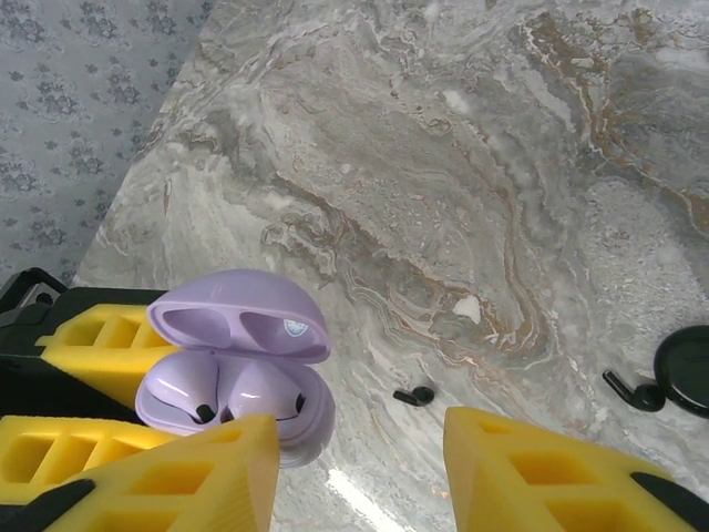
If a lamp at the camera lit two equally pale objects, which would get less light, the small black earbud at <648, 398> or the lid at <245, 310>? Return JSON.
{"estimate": "the small black earbud"}

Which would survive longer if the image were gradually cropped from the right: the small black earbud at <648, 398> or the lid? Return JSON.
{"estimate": "the lid"}

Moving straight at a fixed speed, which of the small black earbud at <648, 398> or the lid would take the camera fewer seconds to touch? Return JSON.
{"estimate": "the lid"}

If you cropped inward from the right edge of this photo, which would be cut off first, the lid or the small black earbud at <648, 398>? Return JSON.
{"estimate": "the small black earbud"}

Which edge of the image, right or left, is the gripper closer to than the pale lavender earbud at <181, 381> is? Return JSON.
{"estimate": "right"}

